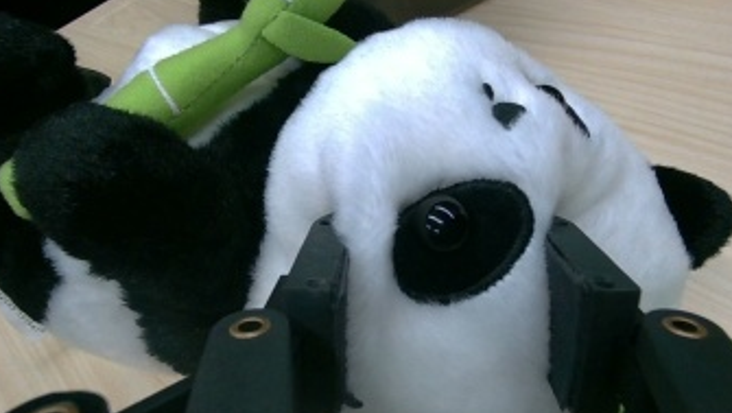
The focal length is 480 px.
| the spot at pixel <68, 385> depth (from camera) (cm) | 20.6 |
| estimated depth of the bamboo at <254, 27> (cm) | 11.5 |
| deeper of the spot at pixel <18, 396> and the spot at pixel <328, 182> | spot at pixel <18, 396> |
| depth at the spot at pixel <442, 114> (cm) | 8.5 |
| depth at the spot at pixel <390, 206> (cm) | 8.5 |
